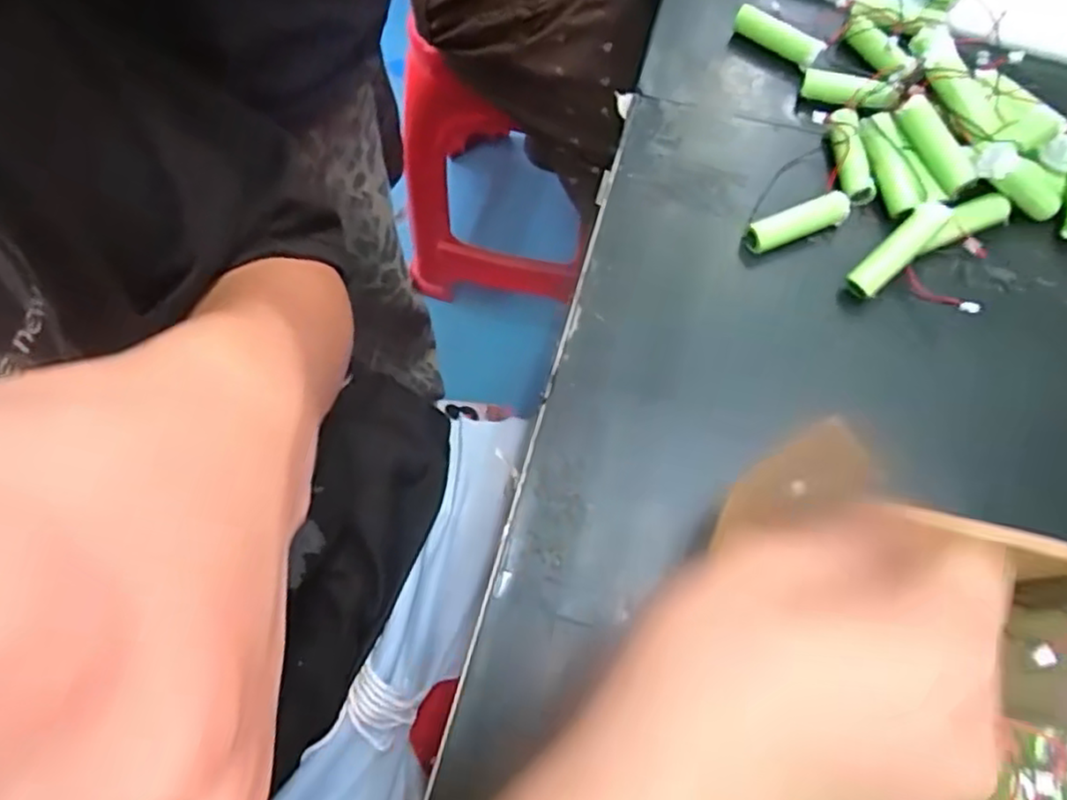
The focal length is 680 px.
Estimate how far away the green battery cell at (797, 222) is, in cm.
33.0
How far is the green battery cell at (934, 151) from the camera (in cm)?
33.0
